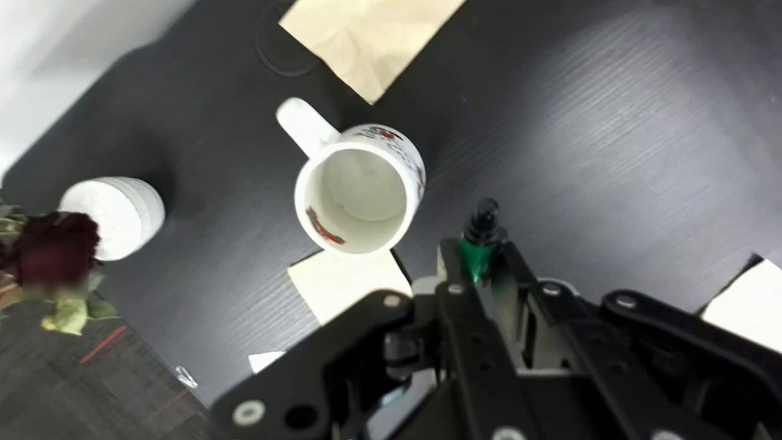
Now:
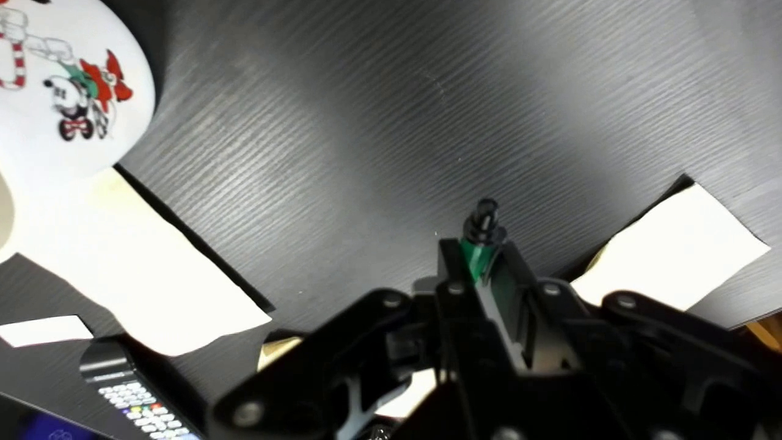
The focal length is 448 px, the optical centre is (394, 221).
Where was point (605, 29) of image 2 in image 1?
[686, 158]
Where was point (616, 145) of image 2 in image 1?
[703, 231]
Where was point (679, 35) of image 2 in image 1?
[732, 162]
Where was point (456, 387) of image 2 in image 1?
on the gripper
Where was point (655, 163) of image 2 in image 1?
[732, 244]
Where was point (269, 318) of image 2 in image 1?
hidden
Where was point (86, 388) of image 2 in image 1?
hidden
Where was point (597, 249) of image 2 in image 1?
[701, 309]
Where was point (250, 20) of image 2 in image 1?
[482, 151]
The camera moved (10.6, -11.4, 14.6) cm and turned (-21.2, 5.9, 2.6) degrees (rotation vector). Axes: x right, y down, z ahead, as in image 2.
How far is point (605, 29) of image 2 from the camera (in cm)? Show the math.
In image 1: (686, 158)
Lens distortion: small
Without the rotation = (686, 158) rotated by (21.2, -5.9, -2.6) degrees = (650, -33)
Parallax in y = -33 − 29 = -62 px
Pixels from centre = -33 − 221 = -254 px
Depth = (focal length × move down − pixels from centre × move ahead) ÷ parallax = (448 × (-11.4) − (-254) × 14.6) ÷ (-62) = (-5107.2 − (-3708.4)) ÷ (-62) = -1398.8 ÷ (-62) = 22.6 cm
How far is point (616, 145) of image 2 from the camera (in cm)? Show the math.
In image 1: (703, 231)
Lens distortion: small
Without the rotation = (703, 231) rotated by (21.2, -5.9, -2.6) degrees = (653, 50)
Parallax in y = 50 − 145 = -95 px
Pixels from centre = 50 − 221 = -171 px
Depth = (focal length × move down − pixels from centre × move ahead) ÷ parallax = (448 × (-11.4) − (-171) × 14.6) ÷ (-95) = (-5107.2 − (-2496.6)) ÷ (-95) = -2610.6 ÷ (-95) = 27.5 cm
